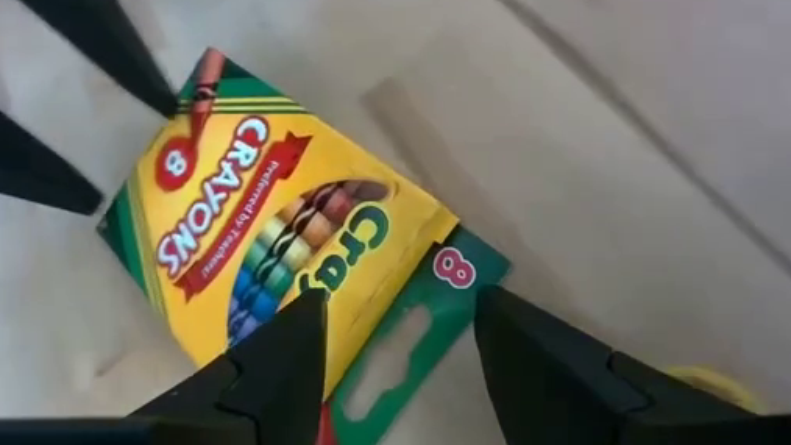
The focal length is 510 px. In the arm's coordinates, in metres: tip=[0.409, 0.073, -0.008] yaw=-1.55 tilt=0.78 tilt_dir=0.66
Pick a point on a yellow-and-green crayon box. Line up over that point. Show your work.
Yellow-and-green crayon box: pixel (259, 214)
Going straight down, the gripper lands at: (414, 318)
Error right in the picture ≈ -0.034 m
Error up in the picture ≈ 0.025 m
Picture right, in the arm's axes = (cos(yaw), sin(yaw)) = (cos(-1.55), sin(-1.55)) = (0.021, -1.000)
Picture up, in the arm's axes = (-sin(yaw), cos(yaw)) = (1.000, 0.021)
Move = error right × picture right + error up × picture up = -0.034 × (0.021, -1.000) + 0.025 × (1.000, 0.021) = (0.024, 0.035) m
Target = tip + move = (0.409, 0.073) + (0.024, 0.035) = (0.433, 0.108) m
Distance to move = √(0.024² + 0.035²) = 0.042 m
Lined up already (within 0.02 m)? 0.042 ≥ 0.02, so no
